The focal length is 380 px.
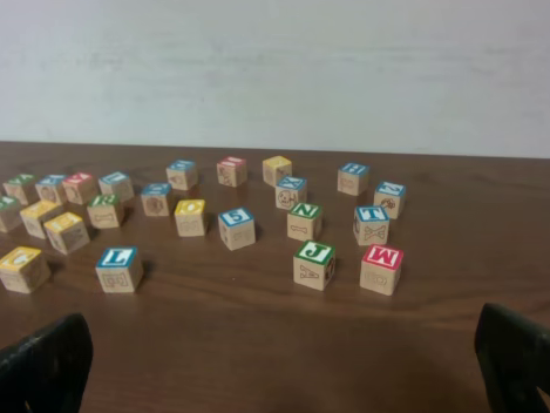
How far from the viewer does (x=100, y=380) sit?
27.7 centimetres

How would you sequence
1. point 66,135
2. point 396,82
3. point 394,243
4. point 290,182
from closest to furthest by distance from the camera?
point 394,243
point 290,182
point 396,82
point 66,135

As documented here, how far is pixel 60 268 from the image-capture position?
0.39 m

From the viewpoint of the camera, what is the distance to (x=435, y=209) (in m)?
0.46

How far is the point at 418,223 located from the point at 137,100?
0.48m

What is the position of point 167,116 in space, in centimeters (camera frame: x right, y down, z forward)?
(-18.1, -15.1, 64.0)

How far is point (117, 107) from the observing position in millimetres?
646

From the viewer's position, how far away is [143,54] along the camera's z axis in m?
0.59

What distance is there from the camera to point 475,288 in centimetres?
34.4

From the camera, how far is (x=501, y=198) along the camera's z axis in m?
0.48

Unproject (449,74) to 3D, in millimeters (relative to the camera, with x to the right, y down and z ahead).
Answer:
(248, -188, 537)

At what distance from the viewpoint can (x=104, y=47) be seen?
23.54 inches

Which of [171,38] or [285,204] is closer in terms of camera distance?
[285,204]

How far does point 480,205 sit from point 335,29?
0.30 metres

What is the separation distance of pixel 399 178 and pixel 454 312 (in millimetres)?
248

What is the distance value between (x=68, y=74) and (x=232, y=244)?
45.9 centimetres

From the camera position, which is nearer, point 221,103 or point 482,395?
point 482,395

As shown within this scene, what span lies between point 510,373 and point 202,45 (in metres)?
0.58

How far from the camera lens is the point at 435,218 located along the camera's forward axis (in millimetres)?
443

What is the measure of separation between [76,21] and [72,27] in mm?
14

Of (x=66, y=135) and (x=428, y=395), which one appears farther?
(x=66, y=135)

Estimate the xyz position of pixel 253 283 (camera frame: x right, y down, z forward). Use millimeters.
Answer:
(-20, 73, 361)

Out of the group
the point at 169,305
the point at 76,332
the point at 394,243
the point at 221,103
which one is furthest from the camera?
the point at 221,103
